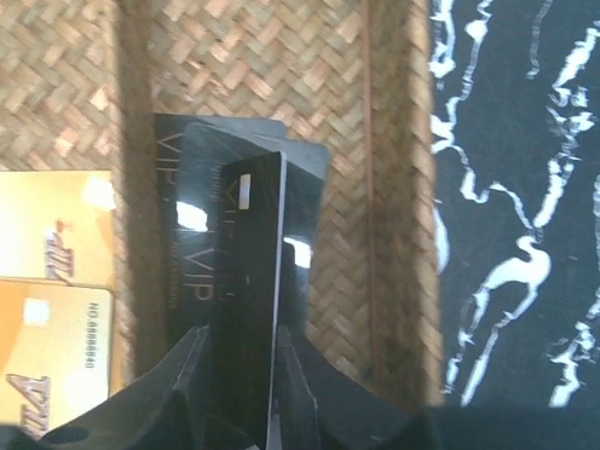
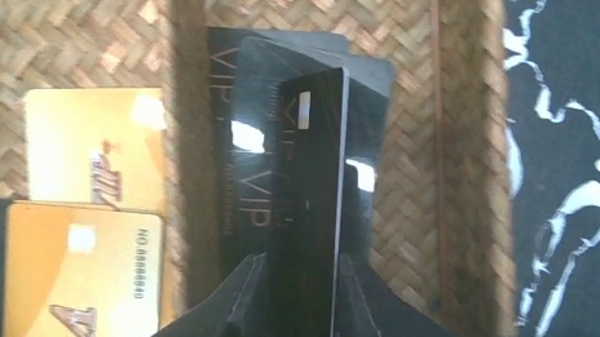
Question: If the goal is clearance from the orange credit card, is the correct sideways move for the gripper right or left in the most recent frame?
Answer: Right.

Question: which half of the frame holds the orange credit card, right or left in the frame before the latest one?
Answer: Left.

